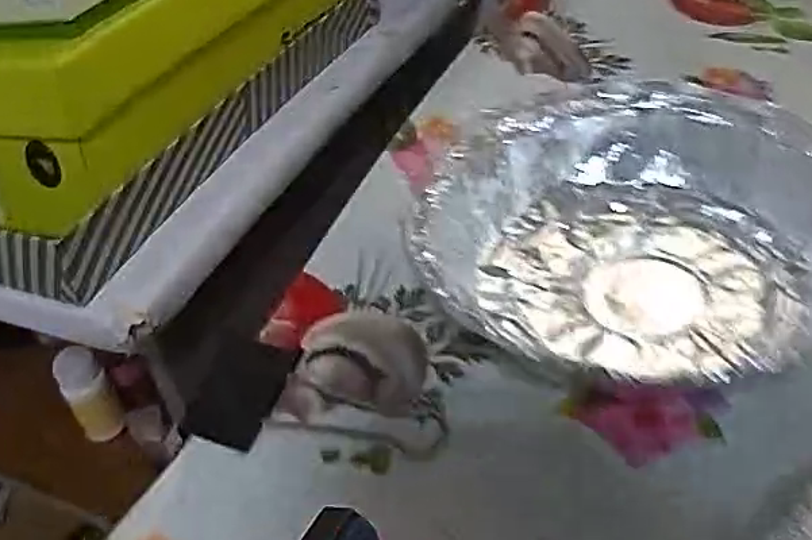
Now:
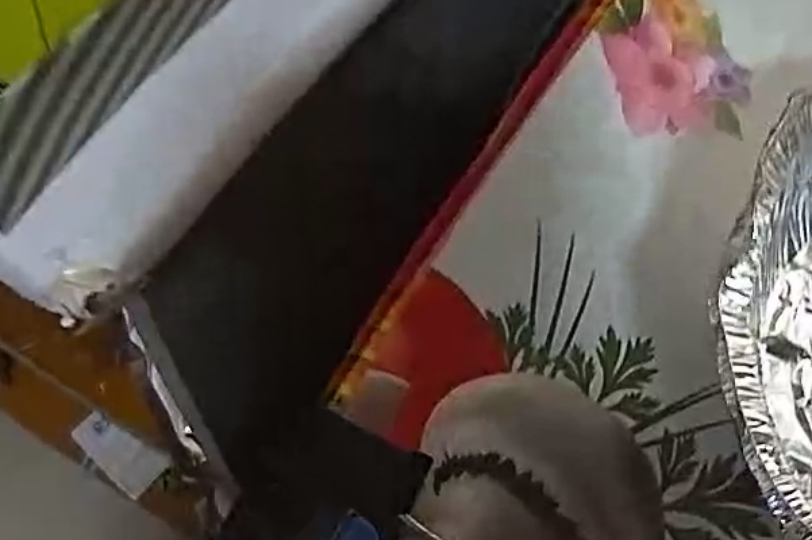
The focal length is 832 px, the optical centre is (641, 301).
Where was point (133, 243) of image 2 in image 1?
[156, 298]
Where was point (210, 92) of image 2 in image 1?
[190, 230]
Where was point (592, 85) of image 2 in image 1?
[387, 178]
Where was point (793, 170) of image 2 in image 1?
[467, 170]
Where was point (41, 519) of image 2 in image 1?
out of view
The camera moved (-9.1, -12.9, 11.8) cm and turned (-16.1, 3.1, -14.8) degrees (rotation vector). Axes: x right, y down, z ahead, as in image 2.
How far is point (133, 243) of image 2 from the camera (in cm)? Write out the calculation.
In image 1: (156, 298)
Lens distortion: too large to triangulate
Depth ≈ 17.1 cm
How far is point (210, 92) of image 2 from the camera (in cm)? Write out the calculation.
In image 1: (190, 230)
Lens distortion: too large to triangulate
Depth ≈ 19.7 cm
